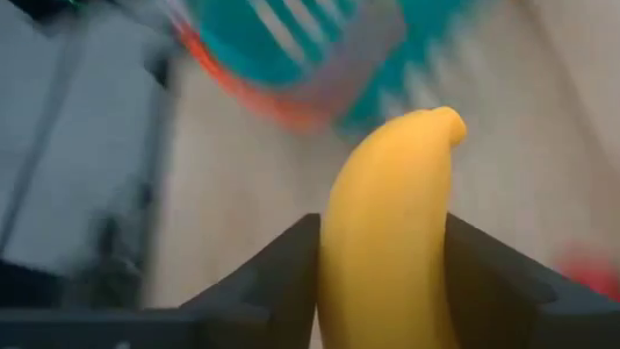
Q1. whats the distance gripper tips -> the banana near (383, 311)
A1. Looks like 3.0 centimeters.

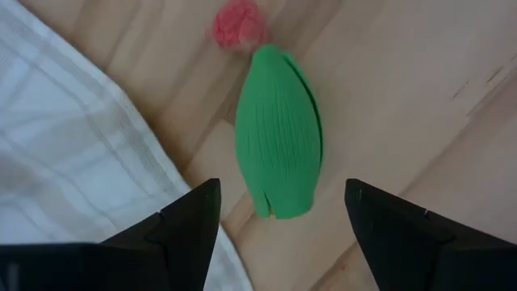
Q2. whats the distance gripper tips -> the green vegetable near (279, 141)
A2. Looks like 3.0 centimeters.

